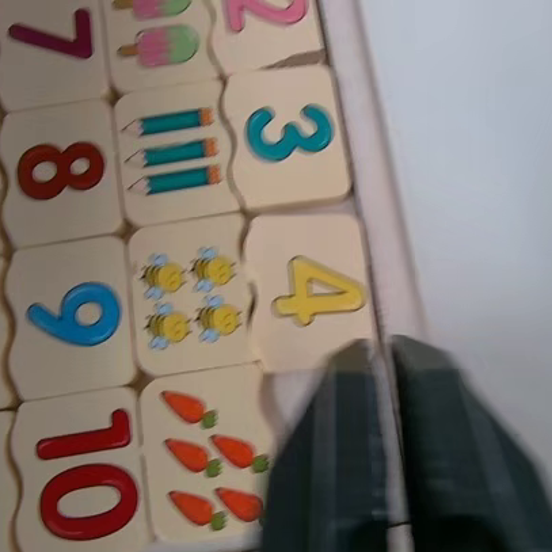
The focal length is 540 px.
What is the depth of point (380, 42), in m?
0.14
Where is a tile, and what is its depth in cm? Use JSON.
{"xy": [73, 331], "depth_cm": 12.1}
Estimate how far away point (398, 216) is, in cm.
13.0
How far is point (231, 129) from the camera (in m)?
0.13
